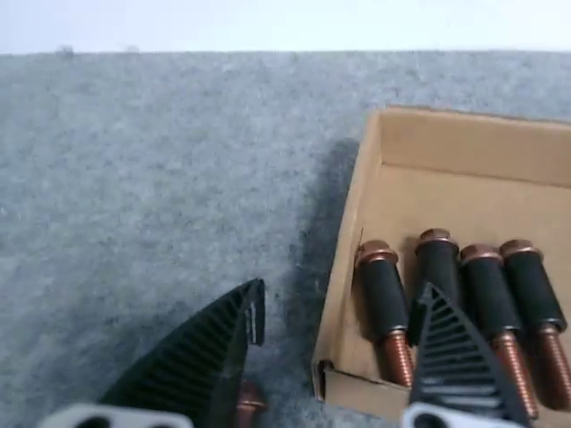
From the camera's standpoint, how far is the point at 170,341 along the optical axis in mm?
95

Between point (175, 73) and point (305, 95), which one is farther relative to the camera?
point (175, 73)

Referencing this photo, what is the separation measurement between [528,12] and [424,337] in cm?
33.7

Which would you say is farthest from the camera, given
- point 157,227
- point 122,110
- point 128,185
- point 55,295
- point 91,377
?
point 122,110

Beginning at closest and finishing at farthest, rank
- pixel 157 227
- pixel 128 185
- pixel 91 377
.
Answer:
pixel 91 377, pixel 157 227, pixel 128 185

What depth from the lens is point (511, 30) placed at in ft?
1.094

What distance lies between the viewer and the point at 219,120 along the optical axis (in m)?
0.299

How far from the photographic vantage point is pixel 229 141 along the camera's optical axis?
0.282m

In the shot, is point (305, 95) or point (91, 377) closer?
point (91, 377)

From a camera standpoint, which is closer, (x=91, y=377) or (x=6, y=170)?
(x=91, y=377)

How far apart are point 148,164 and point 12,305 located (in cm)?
11.2

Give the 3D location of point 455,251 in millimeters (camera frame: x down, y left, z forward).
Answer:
(18, -80, 189)

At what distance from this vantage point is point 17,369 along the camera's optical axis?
0.590ft

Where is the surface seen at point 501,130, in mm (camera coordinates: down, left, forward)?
(-45, -116, 216)

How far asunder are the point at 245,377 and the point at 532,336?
120 mm

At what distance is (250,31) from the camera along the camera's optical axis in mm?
356

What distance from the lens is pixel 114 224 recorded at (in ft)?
0.770

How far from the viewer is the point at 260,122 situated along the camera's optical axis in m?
0.295

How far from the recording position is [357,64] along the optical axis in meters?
0.342

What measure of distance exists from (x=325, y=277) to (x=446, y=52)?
25.3cm

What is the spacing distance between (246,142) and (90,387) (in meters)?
0.170

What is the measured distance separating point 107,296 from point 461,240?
0.181m

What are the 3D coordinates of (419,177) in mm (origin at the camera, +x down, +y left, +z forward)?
(-22, -81, 243)
